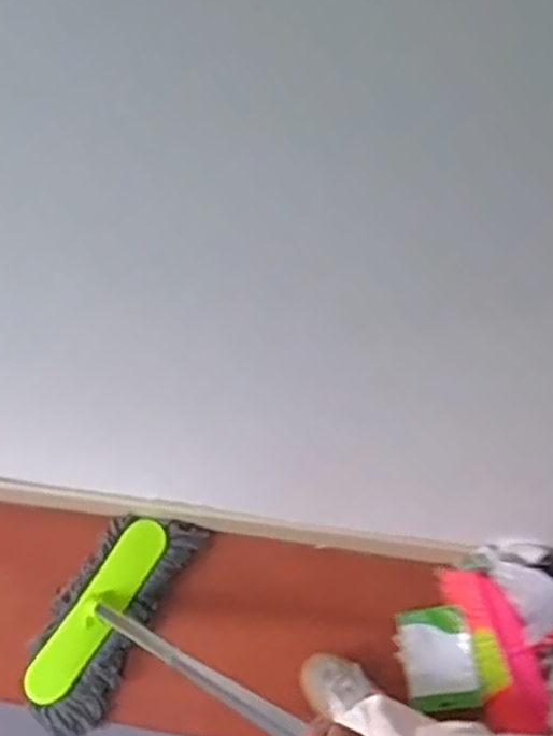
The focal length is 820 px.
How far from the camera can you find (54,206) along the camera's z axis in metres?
1.254

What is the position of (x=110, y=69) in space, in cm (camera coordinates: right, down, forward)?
(-21.2, -38.1, 108.5)

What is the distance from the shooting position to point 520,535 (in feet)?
4.590

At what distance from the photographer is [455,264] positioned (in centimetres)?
102.1

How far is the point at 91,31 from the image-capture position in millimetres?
1060

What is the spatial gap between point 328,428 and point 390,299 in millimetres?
314

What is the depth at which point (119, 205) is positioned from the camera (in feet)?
3.966

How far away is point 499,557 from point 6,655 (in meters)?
0.903

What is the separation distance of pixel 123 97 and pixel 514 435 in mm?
717

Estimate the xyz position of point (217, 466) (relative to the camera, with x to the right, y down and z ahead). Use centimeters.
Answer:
(-10.9, 18.5, 151.4)

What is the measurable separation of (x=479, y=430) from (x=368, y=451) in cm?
21.3

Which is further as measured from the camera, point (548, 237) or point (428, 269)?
point (428, 269)

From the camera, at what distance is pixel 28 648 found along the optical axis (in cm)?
145.6

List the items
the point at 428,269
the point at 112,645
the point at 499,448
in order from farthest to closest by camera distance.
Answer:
the point at 112,645 > the point at 499,448 > the point at 428,269

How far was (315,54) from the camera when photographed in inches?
37.46

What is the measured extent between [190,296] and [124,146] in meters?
0.248

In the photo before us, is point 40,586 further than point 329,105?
Yes

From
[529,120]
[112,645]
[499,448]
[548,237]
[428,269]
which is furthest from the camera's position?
[112,645]

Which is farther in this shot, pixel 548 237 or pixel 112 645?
pixel 112 645

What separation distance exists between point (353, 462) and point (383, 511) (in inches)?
5.01

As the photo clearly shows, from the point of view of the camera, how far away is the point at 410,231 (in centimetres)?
102.3

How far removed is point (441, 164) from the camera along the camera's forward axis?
0.934m

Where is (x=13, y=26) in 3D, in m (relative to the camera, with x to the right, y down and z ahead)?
(-0.335, -0.434, 1.088)
